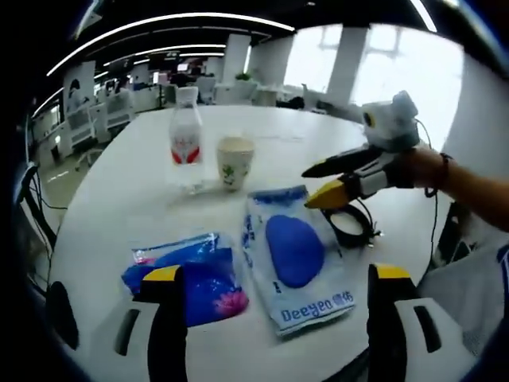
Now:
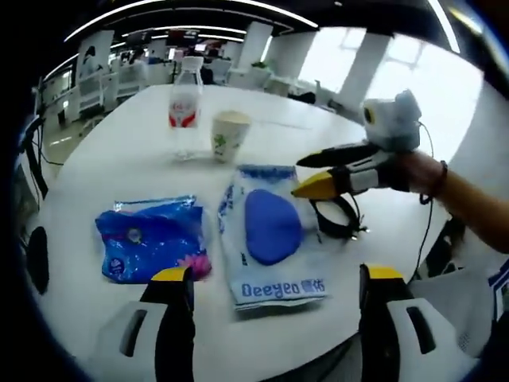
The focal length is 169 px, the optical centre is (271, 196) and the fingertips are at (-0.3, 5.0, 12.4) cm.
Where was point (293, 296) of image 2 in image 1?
[328, 312]
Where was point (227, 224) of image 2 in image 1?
[253, 256]
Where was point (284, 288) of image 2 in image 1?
[319, 306]
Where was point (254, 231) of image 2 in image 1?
[281, 258]
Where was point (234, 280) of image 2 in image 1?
[272, 308]
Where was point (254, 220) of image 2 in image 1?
[278, 247]
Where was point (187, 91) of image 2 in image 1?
[187, 126]
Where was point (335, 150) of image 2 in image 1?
[338, 158]
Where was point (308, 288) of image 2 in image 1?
[339, 301]
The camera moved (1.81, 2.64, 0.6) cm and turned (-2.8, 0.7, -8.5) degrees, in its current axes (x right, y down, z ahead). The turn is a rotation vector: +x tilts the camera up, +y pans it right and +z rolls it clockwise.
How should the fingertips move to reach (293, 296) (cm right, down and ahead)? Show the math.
In image 1: (328, 312)
Lens distortion: too large to triangulate
Estimated depth ≈ 14.1 cm
Right of the camera ≈ 2.2 cm
Down from the camera ≈ 9.7 cm
From the fingertips = (right, down, depth) − fingertips = (2.2, 9.7, 14.1) − (-0.3, 5.0, 12.4) = (2.5, 4.7, 1.7) cm
If I closed now, would that point be between the fingertips? no
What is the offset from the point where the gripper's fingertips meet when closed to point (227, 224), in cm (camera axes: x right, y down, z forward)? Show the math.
In image 1: (253, 256)
Lens distortion: small
With the camera's turn undone = (253, 256) rotated by (2.8, -0.7, 8.5) degrees = (243, 244)
Parallax in y = 244 − 224 = 20 px
Pixels from centre = 244 − 196 = 48 px
Depth = (focal length × move down − pixels from centre × move ahead) / parallax = (169 × 2.64 − 48 × 0.6) / 20 = (446.16 − 28.8) / 20 = 417.36 / 20 = 20.9 cm
Right of the camera ≈ -5.6 cm
Down from the camera ≈ 3.7 cm
From the fingertips = (right, down, depth) − fingertips = (-5.6, 3.7, 20.9) − (-0.3, 5.0, 12.4) = (-5.3, -1.3, 8.5) cm
If I closed now, would that point be between the fingertips? no
